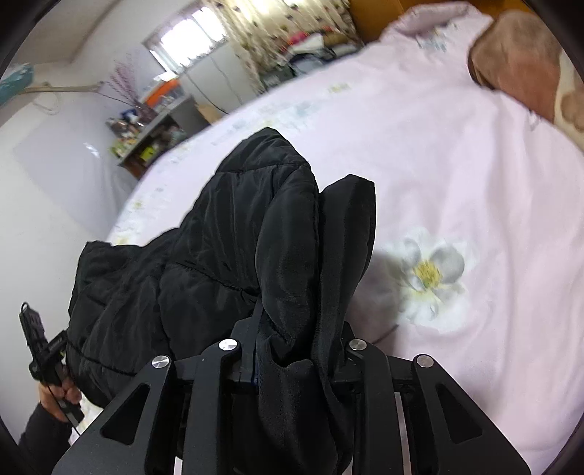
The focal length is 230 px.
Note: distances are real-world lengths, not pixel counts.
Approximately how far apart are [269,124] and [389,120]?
1.094ft

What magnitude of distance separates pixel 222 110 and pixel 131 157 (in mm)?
856

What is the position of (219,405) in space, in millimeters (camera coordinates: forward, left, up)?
(47, 19, -44)

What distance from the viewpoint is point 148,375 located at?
0.181ft

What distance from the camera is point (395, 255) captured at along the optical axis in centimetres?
19.2

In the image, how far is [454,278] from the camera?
0.155m

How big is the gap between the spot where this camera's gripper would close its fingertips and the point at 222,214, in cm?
8.8

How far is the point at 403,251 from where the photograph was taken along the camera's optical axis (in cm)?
19.0

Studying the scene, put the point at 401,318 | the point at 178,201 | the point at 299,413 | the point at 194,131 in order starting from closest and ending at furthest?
the point at 299,413 < the point at 401,318 < the point at 178,201 < the point at 194,131

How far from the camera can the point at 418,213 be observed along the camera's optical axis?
0.662ft

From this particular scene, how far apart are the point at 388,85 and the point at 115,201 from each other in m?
1.806

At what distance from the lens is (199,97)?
1427 millimetres

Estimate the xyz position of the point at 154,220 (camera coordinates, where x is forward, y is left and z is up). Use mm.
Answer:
(541, 379, 69)

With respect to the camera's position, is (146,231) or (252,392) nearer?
(252,392)

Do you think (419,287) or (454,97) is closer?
(419,287)

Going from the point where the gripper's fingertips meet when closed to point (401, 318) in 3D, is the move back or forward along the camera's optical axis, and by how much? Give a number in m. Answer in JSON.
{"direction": "forward", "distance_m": 0.031}

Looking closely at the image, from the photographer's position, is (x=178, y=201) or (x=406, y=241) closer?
(x=406, y=241)

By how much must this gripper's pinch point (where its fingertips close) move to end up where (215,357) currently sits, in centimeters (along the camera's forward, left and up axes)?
(-6.0, 2.8, -0.3)

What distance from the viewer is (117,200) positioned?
1317mm

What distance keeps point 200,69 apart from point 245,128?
1314mm

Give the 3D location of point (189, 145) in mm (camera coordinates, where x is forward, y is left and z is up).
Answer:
(876, 458, 451)

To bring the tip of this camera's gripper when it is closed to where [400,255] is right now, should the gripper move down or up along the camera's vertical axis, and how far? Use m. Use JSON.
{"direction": "up", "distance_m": 0.027}

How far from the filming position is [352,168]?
0.932ft

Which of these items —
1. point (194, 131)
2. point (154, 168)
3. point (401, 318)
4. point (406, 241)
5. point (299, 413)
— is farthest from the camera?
point (194, 131)

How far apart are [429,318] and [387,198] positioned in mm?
137

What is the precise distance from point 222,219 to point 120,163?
1.879 m

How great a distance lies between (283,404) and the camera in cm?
6.2
